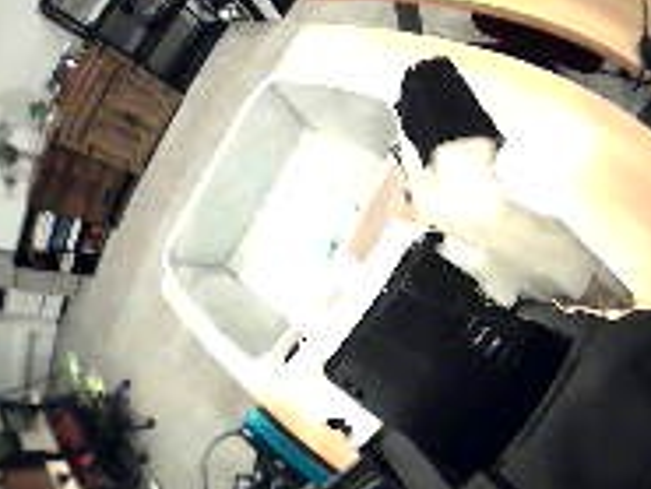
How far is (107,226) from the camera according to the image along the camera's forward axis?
73.28 inches

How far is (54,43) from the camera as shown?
898 millimetres

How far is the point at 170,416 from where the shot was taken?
1.424 metres

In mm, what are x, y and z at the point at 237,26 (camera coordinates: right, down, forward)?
(-700, -1914, 1760)

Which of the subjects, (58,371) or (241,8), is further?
(58,371)

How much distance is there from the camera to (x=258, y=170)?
434 mm

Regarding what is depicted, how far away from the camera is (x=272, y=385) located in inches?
17.50

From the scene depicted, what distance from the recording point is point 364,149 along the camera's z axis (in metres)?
0.430

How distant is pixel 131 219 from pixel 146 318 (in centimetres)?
85.1

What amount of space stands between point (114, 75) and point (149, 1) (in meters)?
0.841

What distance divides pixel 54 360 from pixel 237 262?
384.7cm

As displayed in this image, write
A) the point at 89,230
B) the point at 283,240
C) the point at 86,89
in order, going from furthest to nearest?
the point at 89,230
the point at 86,89
the point at 283,240

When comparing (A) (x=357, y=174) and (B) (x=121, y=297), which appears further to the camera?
(B) (x=121, y=297)

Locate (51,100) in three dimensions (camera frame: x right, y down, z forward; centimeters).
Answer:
(-200.9, -102.7, 110.2)

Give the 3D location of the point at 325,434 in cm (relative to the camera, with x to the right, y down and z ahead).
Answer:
(1.3, 31.9, 40.3)

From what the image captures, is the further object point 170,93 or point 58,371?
point 58,371

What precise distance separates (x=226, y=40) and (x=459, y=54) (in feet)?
7.400

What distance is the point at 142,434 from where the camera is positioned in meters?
1.488

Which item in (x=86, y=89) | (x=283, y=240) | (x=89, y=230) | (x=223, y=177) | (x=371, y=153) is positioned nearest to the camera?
(x=223, y=177)

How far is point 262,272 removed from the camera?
0.472m

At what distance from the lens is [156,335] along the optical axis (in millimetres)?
1553

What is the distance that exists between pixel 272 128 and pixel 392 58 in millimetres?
281

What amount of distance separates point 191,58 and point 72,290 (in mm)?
2689
